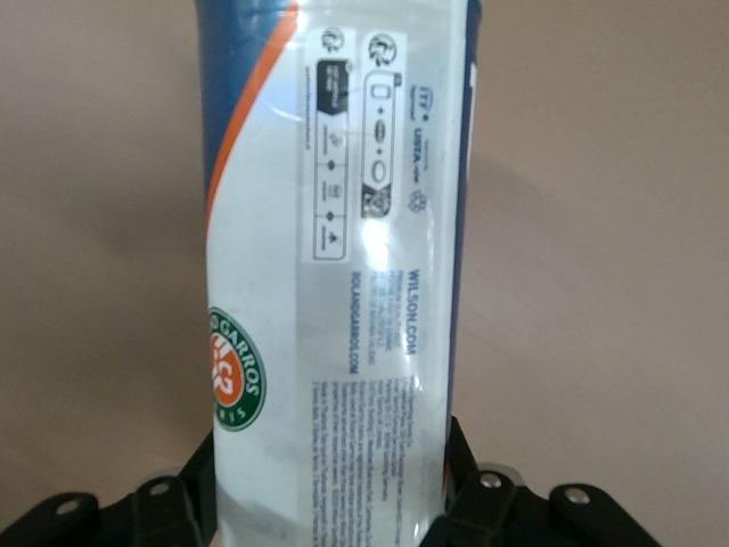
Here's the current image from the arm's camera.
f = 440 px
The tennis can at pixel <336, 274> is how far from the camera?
I'd say 94 mm.

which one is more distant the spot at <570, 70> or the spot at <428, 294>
I think the spot at <570, 70>.

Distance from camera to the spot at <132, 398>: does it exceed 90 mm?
Yes.

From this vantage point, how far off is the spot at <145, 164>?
Somewhere near 207 mm.

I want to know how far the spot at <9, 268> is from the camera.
It's roughly 207 mm from the lens.

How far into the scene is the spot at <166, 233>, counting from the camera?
Its depth is about 210 mm.

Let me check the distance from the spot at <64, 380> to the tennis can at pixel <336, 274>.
It's about 192 mm.

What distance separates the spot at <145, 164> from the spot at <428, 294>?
They're about 170 mm apart.

